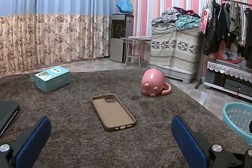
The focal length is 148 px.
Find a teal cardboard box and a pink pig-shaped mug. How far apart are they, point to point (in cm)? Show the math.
Teal cardboard box: at (52, 78), depth ≈ 44.1 cm
Pink pig-shaped mug: at (153, 82), depth ≈ 43.7 cm
Offset across the image ≈ 31.4 cm
Depth offset = 44.1 - 43.7 = 0.4 cm
Distance = √(offset across the image² + depth offset²) = √(31.4² + 0.4²) = 31.4 cm
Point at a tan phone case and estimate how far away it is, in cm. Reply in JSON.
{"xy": [113, 112], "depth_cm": 36.1}
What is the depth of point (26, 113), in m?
0.321
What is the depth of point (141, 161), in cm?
21.4
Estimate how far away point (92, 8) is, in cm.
273.9
